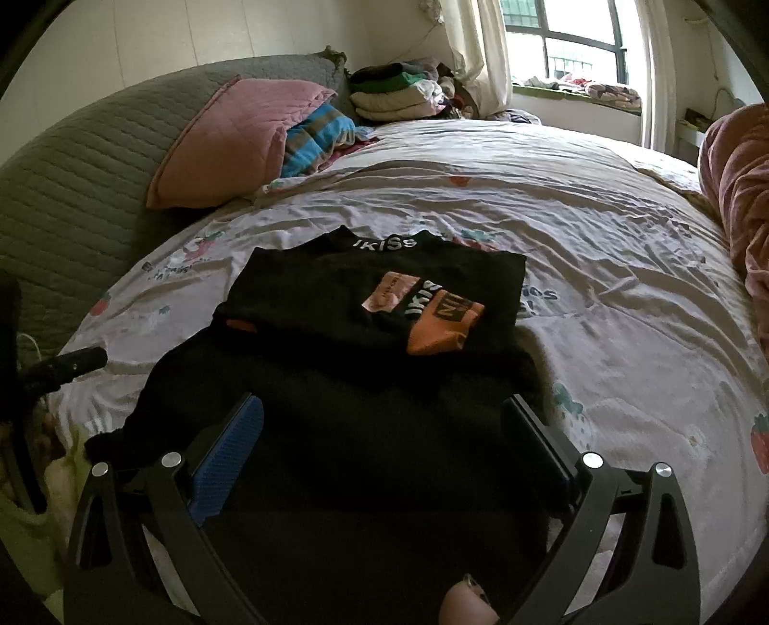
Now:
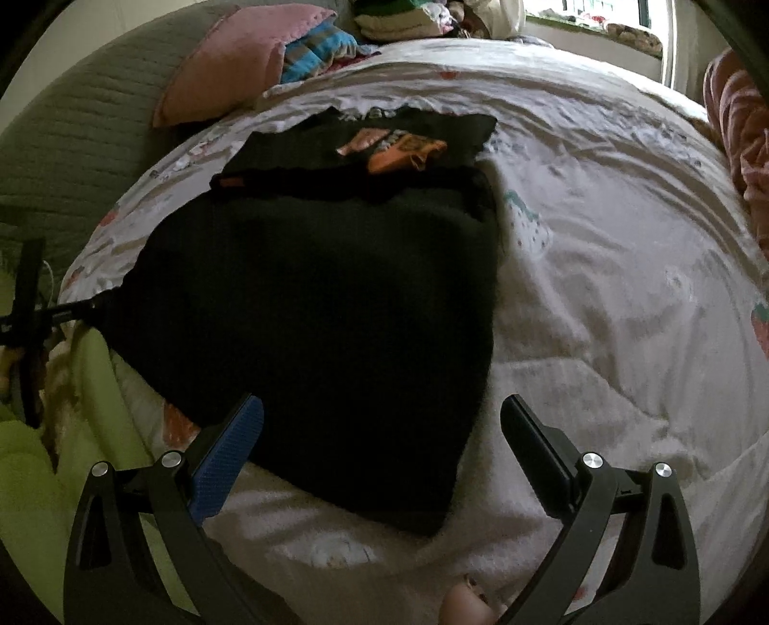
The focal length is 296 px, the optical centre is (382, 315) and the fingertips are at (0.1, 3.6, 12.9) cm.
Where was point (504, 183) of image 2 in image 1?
[548, 366]
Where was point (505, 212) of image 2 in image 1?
[552, 408]
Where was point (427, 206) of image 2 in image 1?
[476, 408]
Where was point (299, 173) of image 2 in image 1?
[323, 341]
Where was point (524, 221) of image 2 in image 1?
[571, 420]
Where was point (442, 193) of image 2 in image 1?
[488, 384]
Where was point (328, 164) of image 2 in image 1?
[357, 332]
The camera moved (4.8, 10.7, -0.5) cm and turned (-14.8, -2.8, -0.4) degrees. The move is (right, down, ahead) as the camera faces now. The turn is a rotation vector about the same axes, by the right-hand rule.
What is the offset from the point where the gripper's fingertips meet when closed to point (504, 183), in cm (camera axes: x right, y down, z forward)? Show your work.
Same point in image 1: (548, 366)
Lens distortion: too large to triangulate
Depth by eye ≈ 21.6 cm
Right of the camera ≈ 10.3 cm
Down from the camera ≈ -11.1 cm
From the fingertips = (right, down, depth) − fingertips = (10.3, -11.1, 21.6) − (0.1, 3.6, 12.9) = (10.2, -14.7, 8.7) cm
Would the fingertips close on that exact spot? no
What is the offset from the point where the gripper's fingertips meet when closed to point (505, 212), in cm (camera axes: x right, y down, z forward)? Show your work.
Same point in image 1: (552, 408)
Lens distortion: too large to triangulate
Depth by eye ≈ 19.4 cm
Right of the camera ≈ 9.0 cm
Down from the camera ≈ -7.6 cm
From the fingertips = (right, down, depth) − fingertips = (9.0, -7.6, 19.4) − (0.1, 3.6, 12.9) = (8.9, -11.2, 6.5) cm
Would the fingertips close on that exact spot? no
